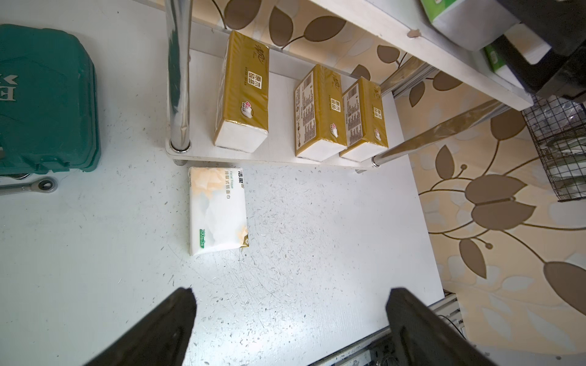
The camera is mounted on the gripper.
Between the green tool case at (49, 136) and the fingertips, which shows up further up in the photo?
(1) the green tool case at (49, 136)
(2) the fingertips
(1)
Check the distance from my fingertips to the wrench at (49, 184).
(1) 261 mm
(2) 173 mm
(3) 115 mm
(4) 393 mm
(4)
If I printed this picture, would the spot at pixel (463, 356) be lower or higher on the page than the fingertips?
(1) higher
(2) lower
(2)
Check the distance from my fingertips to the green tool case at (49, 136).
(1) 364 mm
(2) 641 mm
(1)
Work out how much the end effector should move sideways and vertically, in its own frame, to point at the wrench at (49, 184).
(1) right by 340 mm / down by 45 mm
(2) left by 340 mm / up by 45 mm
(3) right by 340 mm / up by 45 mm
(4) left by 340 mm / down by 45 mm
(4)
